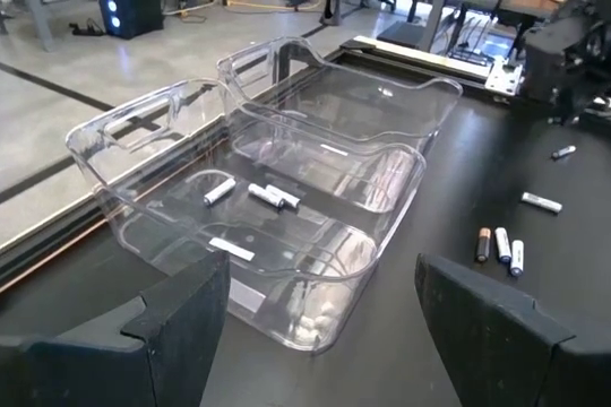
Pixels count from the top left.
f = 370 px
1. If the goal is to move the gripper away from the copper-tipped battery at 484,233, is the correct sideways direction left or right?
left
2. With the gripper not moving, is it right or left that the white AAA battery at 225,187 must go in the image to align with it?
right
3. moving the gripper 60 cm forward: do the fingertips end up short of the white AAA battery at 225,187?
no
